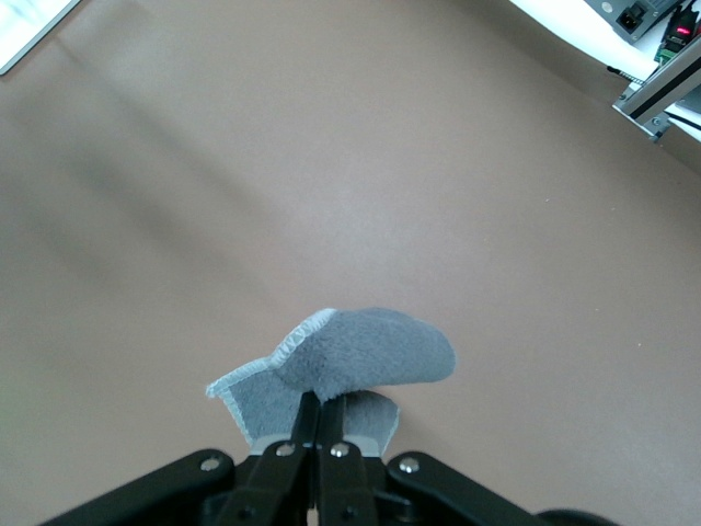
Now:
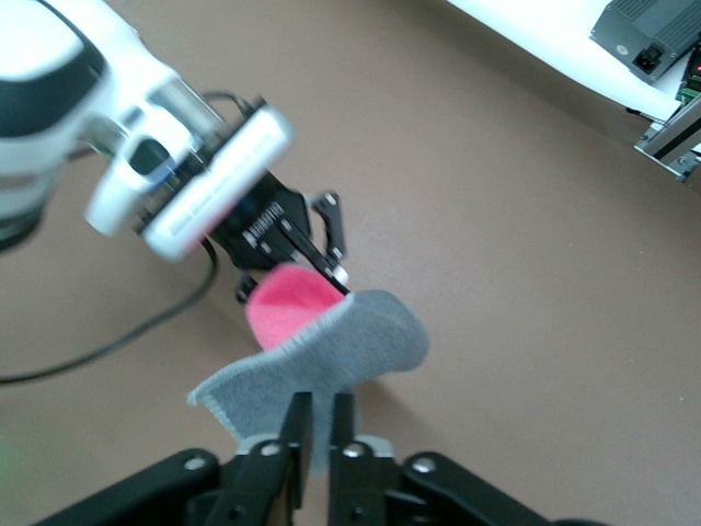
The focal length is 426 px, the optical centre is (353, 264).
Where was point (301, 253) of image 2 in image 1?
moved
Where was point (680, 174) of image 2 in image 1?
[653, 134]
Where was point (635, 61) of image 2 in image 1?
[619, 20]
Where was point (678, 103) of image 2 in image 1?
[656, 64]
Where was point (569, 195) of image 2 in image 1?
[548, 152]
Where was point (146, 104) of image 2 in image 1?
moved
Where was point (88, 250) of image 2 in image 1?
[62, 195]
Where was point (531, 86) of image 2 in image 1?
[517, 41]
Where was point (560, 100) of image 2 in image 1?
[544, 56]
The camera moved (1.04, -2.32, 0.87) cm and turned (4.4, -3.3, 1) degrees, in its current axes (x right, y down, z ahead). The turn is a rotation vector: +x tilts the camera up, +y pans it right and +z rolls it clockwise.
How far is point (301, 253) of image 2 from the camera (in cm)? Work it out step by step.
Match in image 1: it moved, so can't triangulate
Estimated depth ~ 34.1 cm
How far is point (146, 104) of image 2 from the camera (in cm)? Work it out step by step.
Match in image 1: it moved, so can't triangulate
Estimated depth ~ 28.7 cm
